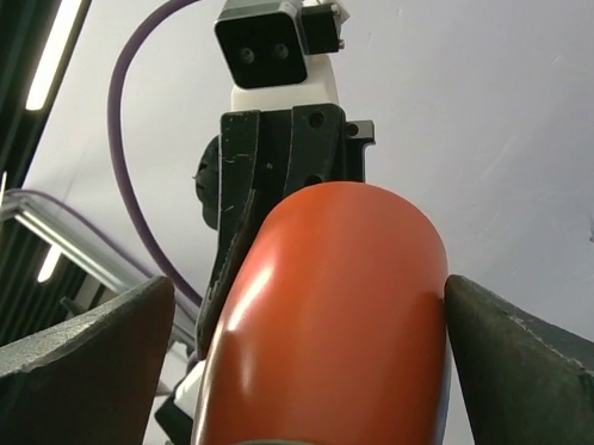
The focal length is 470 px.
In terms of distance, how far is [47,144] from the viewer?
84.6 cm

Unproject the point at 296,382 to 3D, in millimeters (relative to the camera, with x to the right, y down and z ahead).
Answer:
(0, 38, 110)

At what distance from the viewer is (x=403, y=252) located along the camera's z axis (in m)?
0.147

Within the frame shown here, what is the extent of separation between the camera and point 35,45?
2.217 m

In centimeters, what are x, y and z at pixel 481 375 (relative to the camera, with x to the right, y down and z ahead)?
(4.6, 3.8, 11.4)

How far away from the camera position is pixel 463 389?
128 mm

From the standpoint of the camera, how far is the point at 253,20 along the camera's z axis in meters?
0.226

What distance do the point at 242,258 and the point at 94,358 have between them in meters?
0.095

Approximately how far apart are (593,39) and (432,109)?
0.208 meters

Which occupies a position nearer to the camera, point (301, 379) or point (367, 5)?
point (301, 379)

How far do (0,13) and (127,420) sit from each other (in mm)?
2397

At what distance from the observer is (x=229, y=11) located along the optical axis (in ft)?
0.764

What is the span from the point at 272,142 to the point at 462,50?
1.536 feet

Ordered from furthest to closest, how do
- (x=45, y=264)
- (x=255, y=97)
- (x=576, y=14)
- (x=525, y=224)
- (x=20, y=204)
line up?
(x=45, y=264), (x=20, y=204), (x=525, y=224), (x=576, y=14), (x=255, y=97)

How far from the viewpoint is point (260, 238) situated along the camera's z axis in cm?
16.5

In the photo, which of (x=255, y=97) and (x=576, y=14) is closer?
(x=255, y=97)

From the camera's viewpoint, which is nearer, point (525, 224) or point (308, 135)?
point (308, 135)

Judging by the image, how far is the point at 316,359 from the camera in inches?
4.47

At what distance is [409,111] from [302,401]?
0.592m

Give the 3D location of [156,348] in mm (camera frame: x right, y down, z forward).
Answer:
(-39, 35, 133)

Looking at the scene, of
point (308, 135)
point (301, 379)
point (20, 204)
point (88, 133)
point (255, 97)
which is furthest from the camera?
point (20, 204)

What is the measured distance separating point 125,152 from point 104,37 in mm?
180

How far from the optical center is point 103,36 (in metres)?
0.741
